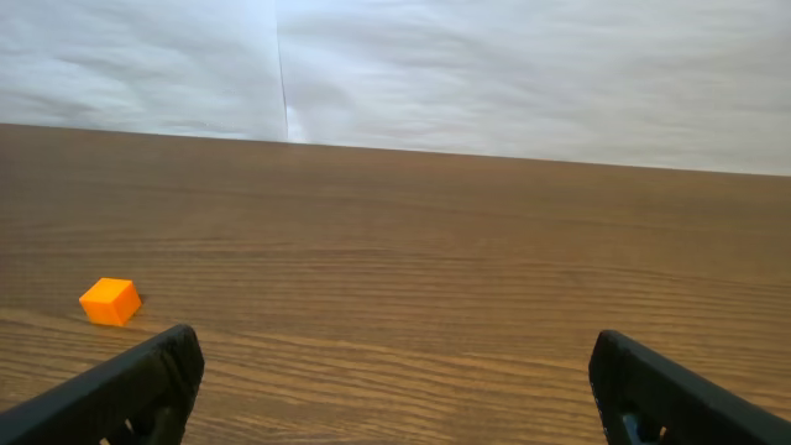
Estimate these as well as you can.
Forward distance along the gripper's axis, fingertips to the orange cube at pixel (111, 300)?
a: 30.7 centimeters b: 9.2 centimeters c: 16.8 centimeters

c

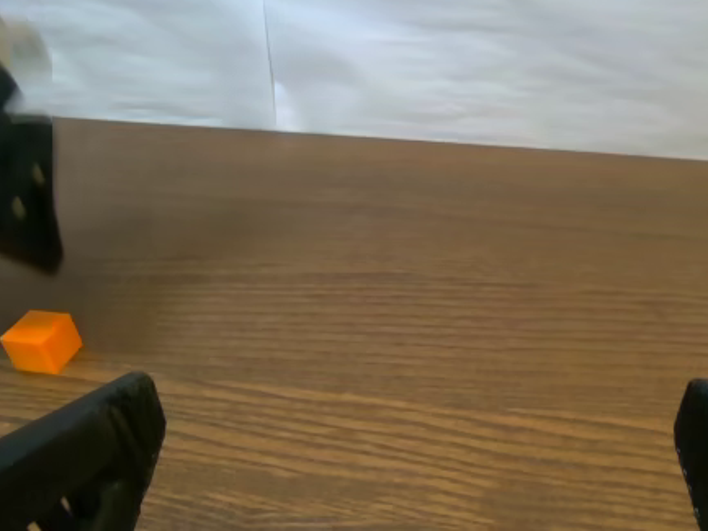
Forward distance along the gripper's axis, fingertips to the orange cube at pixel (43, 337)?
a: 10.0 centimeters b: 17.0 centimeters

b

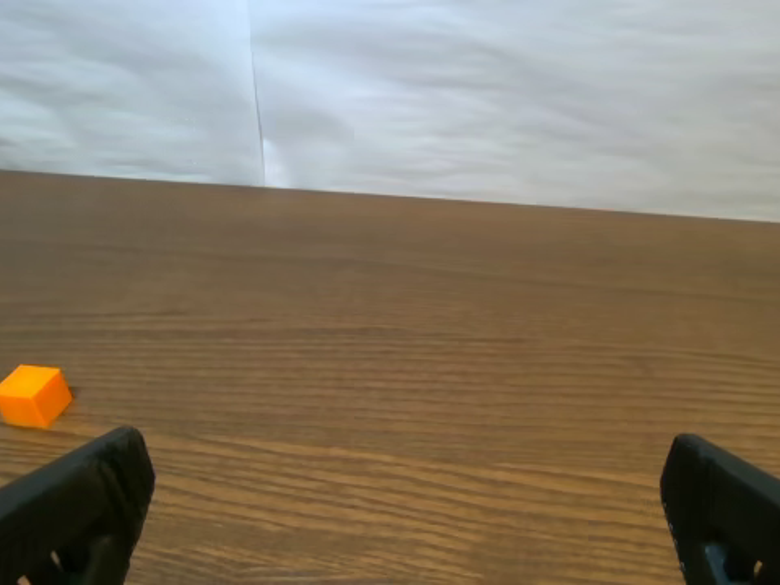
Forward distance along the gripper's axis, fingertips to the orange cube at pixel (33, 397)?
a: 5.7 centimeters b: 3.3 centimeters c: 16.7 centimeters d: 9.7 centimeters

c

